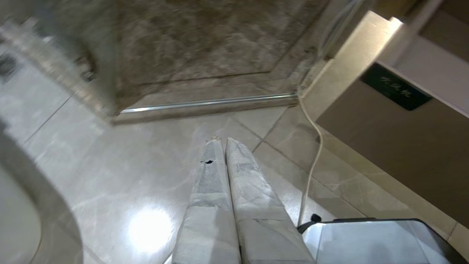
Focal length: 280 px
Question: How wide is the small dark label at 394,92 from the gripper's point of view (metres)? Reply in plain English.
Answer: 0.042 m or so.

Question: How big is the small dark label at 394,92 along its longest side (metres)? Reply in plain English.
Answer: 0.100 m end to end.

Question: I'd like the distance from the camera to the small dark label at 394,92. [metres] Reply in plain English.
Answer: It's 0.458 m away.

